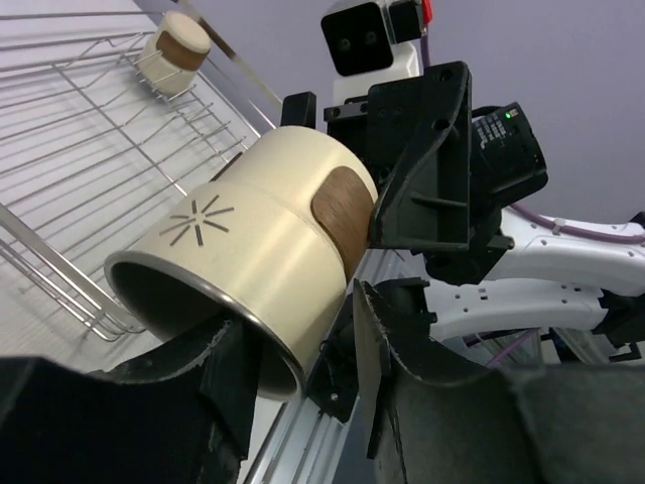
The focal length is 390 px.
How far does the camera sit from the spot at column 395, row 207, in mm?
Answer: 170 millimetres
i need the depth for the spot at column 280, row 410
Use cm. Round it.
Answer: 45 centimetres
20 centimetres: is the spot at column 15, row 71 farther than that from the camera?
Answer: Yes
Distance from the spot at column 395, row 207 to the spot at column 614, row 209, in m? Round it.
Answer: 0.63 metres
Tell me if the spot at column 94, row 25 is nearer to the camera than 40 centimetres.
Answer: No
